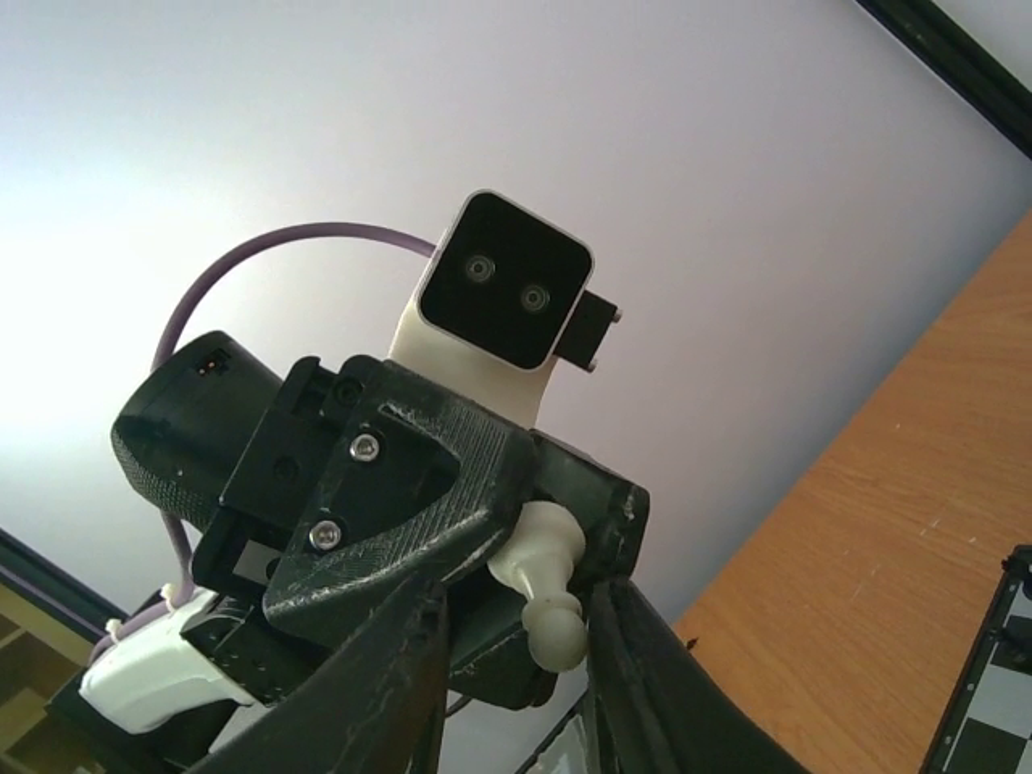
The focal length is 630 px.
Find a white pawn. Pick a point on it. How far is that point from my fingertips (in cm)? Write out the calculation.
Where the fingertips would meet: pixel (525, 599), depth ≈ 9.6 cm
White pawn: pixel (542, 552), depth ≈ 9.2 cm
Ahead = object depth - fingertip depth = 9.2 - 9.6 = -0.4 cm
Right of the fingertips ≈ 0.3 cm
Down from the fingertips ≈ -0.8 cm
Straight-line distance = √(ahead² + right² + down²) = √((-0.4)² + 0.3² + (-0.8)²) = 0.9 cm
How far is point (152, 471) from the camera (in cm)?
21.2
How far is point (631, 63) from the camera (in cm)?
64.3
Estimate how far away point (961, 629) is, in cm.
38.4
